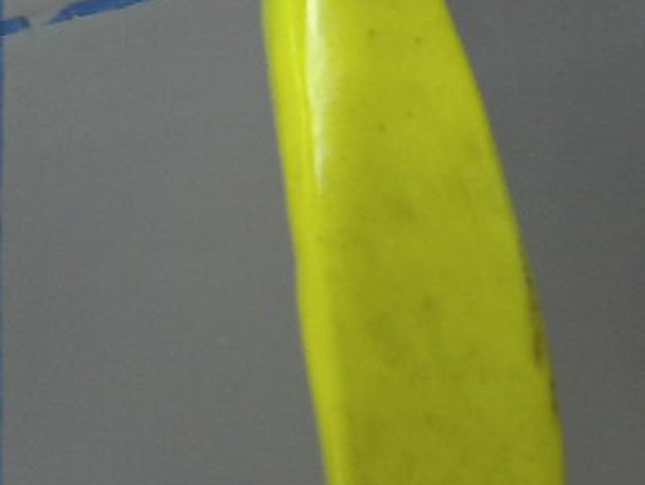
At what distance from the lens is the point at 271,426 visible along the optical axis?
1.333 feet

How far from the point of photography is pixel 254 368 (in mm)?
412

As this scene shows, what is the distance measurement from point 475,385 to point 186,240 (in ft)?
1.07

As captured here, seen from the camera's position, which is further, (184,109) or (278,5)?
(184,109)

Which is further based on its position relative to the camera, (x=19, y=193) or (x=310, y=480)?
(x=19, y=193)

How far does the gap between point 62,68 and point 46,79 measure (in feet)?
0.04

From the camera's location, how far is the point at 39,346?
1.567 ft

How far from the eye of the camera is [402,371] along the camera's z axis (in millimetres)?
123

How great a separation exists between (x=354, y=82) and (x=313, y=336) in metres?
0.04

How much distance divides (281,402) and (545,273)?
5.84 inches

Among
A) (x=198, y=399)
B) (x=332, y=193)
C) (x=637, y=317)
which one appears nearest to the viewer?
(x=332, y=193)

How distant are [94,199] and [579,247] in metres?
0.28

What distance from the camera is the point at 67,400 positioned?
0.47 m

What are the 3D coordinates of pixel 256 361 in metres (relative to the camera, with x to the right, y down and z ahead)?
(-0.034, 0.061, 0.412)

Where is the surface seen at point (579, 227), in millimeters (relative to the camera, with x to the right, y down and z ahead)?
(112, -7, 339)

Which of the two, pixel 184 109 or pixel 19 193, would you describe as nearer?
pixel 184 109

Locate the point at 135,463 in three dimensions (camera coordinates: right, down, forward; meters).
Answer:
(-0.101, 0.119, 0.444)

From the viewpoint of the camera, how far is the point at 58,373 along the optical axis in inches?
18.53

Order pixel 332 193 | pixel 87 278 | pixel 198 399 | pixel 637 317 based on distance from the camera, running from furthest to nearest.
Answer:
pixel 87 278
pixel 198 399
pixel 637 317
pixel 332 193

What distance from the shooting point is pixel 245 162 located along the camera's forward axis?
41.8 centimetres

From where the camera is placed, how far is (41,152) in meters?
0.48

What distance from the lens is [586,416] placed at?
336 millimetres

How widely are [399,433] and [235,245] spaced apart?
30.3 cm
